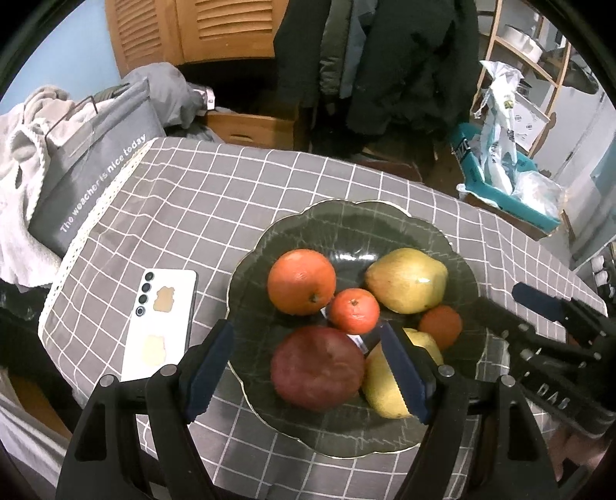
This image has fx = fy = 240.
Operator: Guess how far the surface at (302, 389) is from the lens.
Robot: around 14.5 centimeters
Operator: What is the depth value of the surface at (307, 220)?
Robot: around 25.5 centimeters
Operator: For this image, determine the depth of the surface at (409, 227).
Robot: around 24.0 centimeters
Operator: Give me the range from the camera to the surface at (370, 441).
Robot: around 16.9 centimeters
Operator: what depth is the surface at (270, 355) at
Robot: around 20.3 centimeters
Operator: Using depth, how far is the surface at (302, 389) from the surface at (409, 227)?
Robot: around 19.4 centimeters
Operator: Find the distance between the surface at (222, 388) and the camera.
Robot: around 19.0 centimeters
